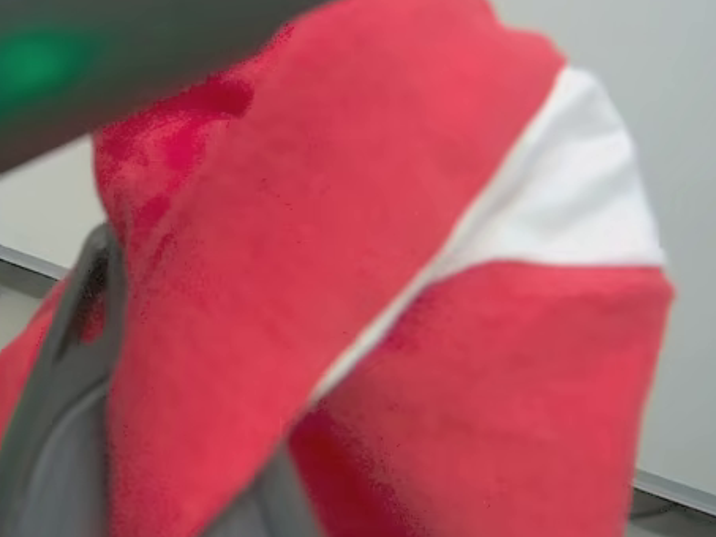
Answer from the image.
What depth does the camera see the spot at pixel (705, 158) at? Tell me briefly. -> That's 60.1cm.
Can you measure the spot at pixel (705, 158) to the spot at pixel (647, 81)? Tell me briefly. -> Somewhere around 6.7cm.
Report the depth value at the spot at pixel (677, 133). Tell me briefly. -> 59.8cm from the camera.
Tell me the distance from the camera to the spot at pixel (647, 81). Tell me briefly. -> It's 58.6cm away.
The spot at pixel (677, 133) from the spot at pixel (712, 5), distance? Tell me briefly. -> Just about 8.9cm.
